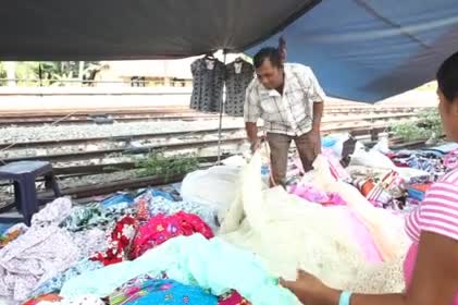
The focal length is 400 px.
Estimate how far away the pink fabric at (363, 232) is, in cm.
214.6
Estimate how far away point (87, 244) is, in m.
2.63
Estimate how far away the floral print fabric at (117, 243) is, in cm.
248.3
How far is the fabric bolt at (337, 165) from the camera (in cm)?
312.3
